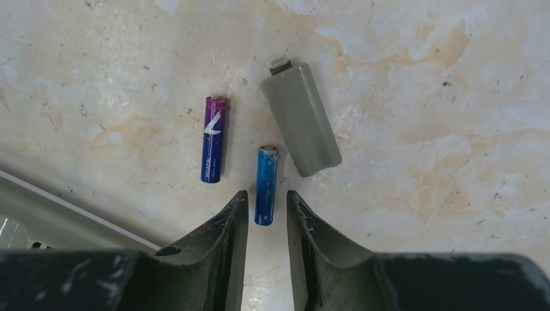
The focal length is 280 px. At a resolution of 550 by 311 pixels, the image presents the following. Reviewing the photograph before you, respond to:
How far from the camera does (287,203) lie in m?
0.142

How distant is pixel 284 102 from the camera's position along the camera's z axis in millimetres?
133

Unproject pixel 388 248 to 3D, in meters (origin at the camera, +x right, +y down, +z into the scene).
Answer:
(0.068, 0.055, 0.167)

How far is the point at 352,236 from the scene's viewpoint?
16.4 centimetres

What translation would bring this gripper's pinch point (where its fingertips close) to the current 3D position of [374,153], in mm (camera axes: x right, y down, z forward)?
(57, -23, 0)

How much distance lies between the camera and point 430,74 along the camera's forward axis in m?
0.137

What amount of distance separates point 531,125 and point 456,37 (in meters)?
0.064

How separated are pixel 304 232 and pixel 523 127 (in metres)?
0.139

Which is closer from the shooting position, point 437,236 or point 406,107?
point 406,107

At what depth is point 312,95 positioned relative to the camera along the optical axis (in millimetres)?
132

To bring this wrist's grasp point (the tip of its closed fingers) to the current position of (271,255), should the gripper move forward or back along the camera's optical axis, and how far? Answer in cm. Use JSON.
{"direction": "forward", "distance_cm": 1.9}

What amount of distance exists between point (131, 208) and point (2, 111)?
0.260 ft

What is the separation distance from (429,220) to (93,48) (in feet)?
0.653

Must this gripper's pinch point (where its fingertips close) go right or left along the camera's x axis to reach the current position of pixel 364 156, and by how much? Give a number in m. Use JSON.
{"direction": "right", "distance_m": 0.052}

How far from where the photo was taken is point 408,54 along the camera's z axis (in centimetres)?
13.4

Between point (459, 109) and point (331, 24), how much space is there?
0.079 m

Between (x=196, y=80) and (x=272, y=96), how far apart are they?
3.9 cm

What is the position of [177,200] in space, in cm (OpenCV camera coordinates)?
(-5.5, 2.4, 15.6)

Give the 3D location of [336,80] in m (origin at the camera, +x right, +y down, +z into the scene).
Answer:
(0.030, -0.038, 0.138)

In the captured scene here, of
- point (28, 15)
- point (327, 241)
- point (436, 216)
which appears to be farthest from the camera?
point (436, 216)

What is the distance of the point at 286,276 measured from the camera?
17.3cm

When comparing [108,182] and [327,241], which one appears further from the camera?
[108,182]

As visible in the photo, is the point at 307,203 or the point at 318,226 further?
the point at 307,203

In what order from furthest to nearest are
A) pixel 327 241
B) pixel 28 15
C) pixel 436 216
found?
pixel 436 216 → pixel 28 15 → pixel 327 241

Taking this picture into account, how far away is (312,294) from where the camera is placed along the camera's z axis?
0.062 metres

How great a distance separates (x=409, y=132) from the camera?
146mm

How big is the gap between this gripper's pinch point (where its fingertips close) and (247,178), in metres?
0.015
